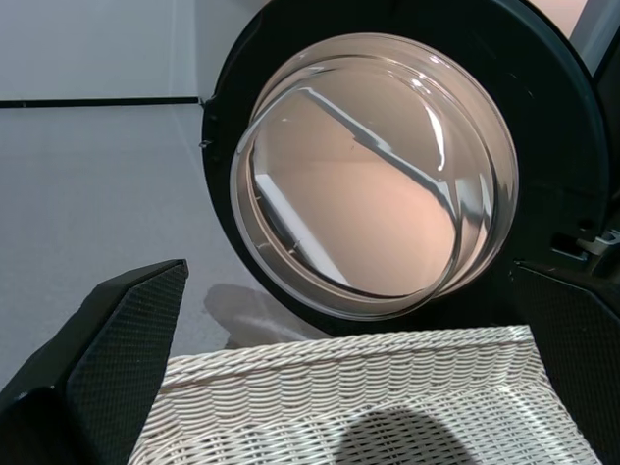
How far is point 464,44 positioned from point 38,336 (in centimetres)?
79.2

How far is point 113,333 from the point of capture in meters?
0.08

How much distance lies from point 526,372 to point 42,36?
159.3 cm

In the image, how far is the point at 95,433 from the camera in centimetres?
6.9

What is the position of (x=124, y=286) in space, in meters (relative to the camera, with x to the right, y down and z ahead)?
(-0.041, 0.012, 0.085)

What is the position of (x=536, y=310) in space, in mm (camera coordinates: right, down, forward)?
(56, 19, 96)

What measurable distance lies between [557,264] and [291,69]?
1.018 feet

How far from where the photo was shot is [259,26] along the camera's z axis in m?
0.37

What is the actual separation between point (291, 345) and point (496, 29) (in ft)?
0.95

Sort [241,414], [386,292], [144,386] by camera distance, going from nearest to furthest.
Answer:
1. [144,386]
2. [241,414]
3. [386,292]

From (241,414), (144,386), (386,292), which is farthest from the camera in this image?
(386,292)

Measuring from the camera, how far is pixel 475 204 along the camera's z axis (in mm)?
333

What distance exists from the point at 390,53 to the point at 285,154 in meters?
0.14

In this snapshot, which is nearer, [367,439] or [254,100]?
[367,439]

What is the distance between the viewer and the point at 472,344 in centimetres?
34.8

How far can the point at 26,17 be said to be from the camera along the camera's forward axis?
1195 millimetres

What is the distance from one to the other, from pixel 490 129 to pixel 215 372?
288 millimetres

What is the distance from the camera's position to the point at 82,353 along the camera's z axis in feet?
0.22

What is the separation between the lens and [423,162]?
338mm

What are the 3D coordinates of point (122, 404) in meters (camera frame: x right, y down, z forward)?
(-0.039, 0.036, 0.078)

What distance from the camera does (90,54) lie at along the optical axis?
4.404ft

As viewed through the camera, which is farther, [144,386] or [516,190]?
[516,190]
